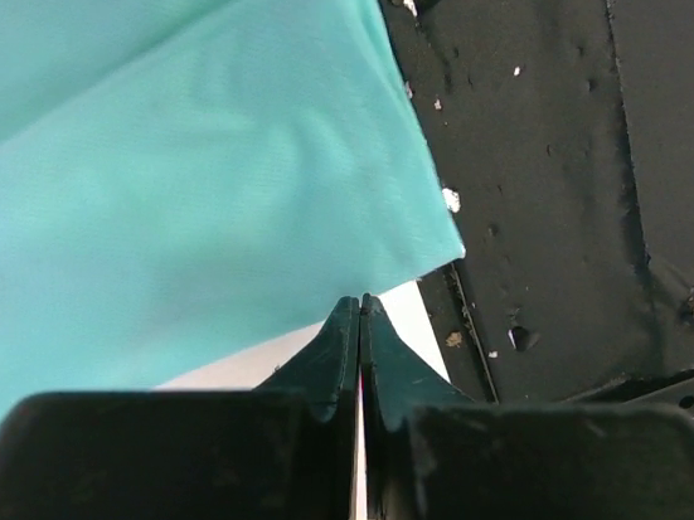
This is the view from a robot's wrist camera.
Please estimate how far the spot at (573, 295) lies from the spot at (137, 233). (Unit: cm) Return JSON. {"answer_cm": 14.4}
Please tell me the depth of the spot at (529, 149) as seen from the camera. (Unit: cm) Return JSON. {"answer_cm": 14.8}
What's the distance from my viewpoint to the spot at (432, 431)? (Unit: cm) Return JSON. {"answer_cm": 3.3}
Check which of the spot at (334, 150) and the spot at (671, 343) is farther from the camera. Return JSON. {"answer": "spot at (671, 343)"}
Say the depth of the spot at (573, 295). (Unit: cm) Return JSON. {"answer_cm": 16.8}
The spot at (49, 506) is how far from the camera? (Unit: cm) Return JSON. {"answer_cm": 3.1}
